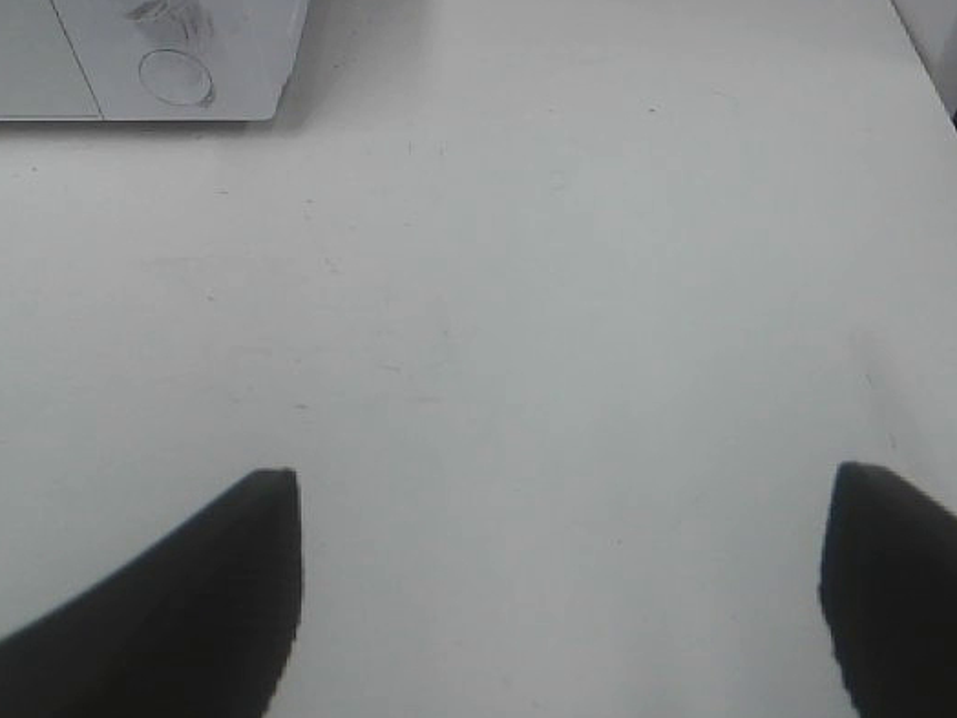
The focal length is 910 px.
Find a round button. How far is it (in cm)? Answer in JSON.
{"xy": [176, 79], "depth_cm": 48.6}
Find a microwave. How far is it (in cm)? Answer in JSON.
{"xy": [136, 6], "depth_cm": 43.3}
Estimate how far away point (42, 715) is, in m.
0.07
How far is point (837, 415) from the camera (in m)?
0.42
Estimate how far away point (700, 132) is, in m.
0.55
